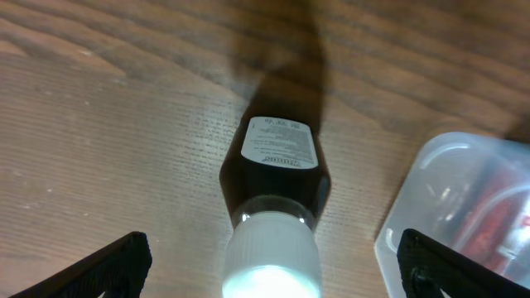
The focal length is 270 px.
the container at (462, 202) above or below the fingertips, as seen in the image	above
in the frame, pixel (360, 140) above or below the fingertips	above
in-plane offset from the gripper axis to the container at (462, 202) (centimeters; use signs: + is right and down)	13.9, 4.4
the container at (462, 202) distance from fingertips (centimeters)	16.8
